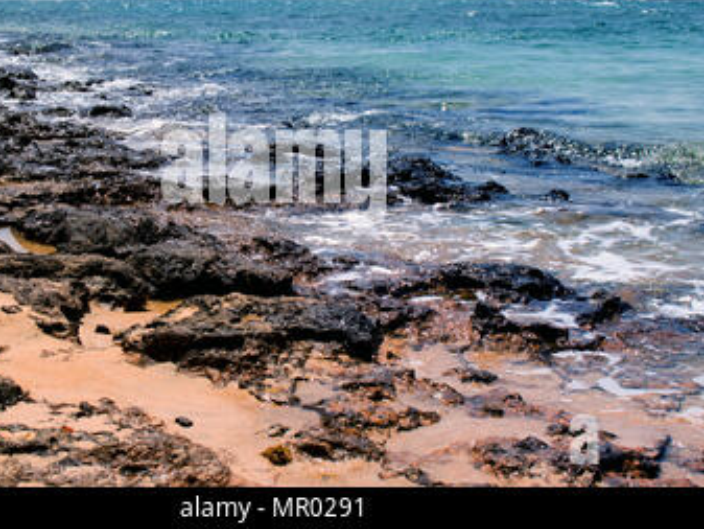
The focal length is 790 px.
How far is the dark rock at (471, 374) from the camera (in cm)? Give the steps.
Endpoints: (450, 373), (498, 377)
Actual span: about 33.9 cm
Apparent span = sqrt((498 - 450)^2 + (377 - 373)^2) = 48 px
Depth = focal length * actual span / apparent span = 790 * 33.9 / 48 = 557.9 cm
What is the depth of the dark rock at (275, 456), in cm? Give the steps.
Endpoints: (261, 454), (293, 454)
Actual span: about 17.0 cm
Apparent span = 293 - 261 = 32 px
Depth = focal length * actual span / apparent span = 790 * 17.0 / 32 = 419.7 cm
